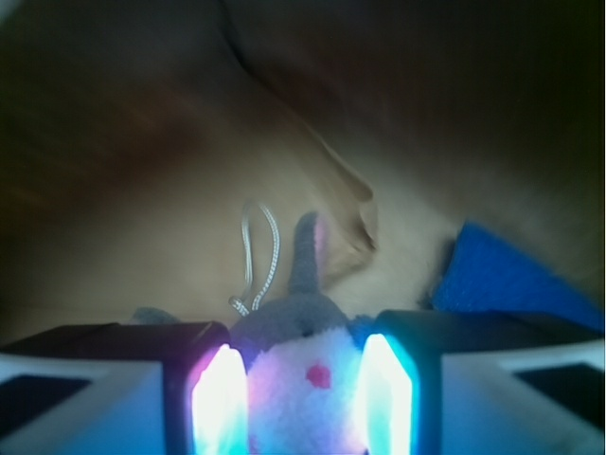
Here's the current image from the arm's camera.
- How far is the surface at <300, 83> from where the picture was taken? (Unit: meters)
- 0.12 m.
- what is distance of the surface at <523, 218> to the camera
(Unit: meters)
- 0.10 m.
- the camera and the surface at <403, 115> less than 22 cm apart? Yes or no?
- Yes.
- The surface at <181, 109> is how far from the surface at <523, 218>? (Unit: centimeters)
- 14 cm.
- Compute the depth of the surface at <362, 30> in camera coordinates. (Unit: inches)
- 4 in.
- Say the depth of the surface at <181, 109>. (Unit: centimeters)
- 13 cm.
